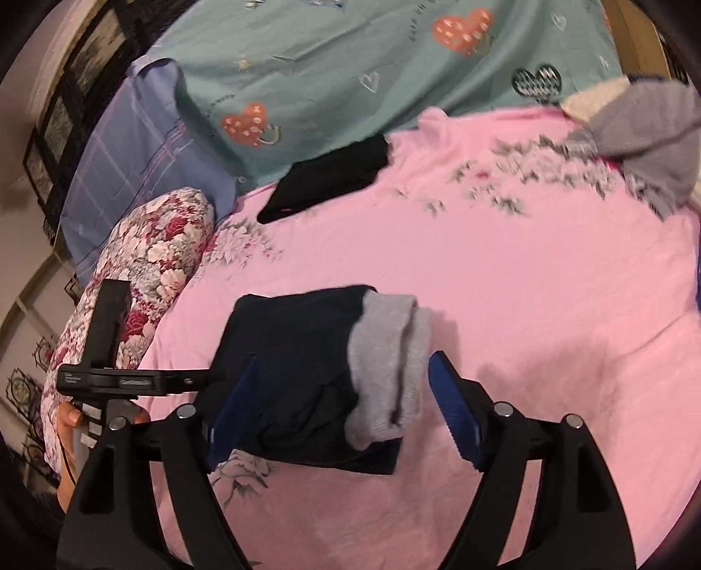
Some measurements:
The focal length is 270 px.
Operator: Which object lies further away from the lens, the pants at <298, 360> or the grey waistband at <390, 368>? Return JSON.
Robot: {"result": "pants"}
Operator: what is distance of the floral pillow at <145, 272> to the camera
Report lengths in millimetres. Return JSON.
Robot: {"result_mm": 504}
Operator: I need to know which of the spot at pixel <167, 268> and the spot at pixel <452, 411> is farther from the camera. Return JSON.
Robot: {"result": "spot at pixel <167, 268>"}
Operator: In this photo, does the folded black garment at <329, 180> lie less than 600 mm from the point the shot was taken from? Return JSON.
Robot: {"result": true}
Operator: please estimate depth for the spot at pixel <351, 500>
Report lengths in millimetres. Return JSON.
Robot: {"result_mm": 141}
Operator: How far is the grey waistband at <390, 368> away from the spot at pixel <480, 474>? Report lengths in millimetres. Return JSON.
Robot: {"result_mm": 94}
